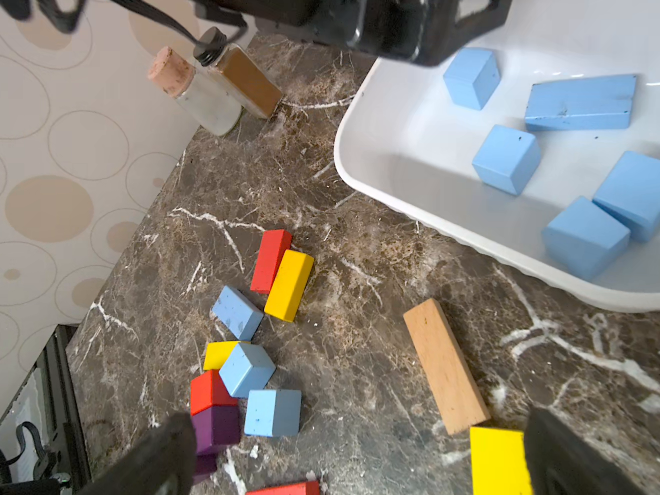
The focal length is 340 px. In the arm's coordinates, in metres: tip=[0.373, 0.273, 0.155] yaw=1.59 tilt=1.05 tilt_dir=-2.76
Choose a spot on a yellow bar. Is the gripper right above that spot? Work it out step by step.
Yellow bar: pixel (499, 480)
Going straight down, the gripper lands at: (476, 429)
Error right in the image ~ 0.009 m
Error up in the image ~ -0.021 m
Image right, in the arm's axes = (cos(yaw), sin(yaw)) = (cos(1.59), sin(1.59)) = (-0.019, 1.000)
Image up, in the arm's axes = (-sin(yaw), cos(yaw)) = (-1.000, -0.019)
Move = error right * image right + error up * image up = 0.009 * (-0.019, 1.000) + (-0.021) * (-1.000, -0.019) = (0.021, 0.009) m
Target = tip + move = (0.373, 0.273) + (0.021, 0.009) = (0.394, 0.282) m
Distance to move = sqrt(0.021**2 + 0.009**2) = 0.023 m
Lined up (within 0.02 m)? 0.023 >= 0.02, so no
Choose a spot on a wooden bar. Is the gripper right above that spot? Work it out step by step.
Wooden bar: pixel (444, 366)
Going straight down, the gripper lands at: (476, 429)
Error right in the image ~ -0.014 m
Error up in the image ~ 0.033 m
Image right, in the arm's axes = (cos(yaw), sin(yaw)) = (cos(1.59), sin(1.59)) = (-0.019, 1.000)
Image up, in the arm's axes = (-sin(yaw), cos(yaw)) = (-1.000, -0.019)
Move = error right * image right + error up * image up = -0.014 * (-0.019, 1.000) + 0.033 * (-1.000, -0.019) = (-0.033, -0.015) m
Target = tip + move = (0.373, 0.273) + (-0.033, -0.015) = (0.340, 0.258) m
Distance to move = sqrt((-0.033)**2 + (-0.015)**2) = 0.036 m
Lined up (within 0.02 m)? 0.036 >= 0.02, so no
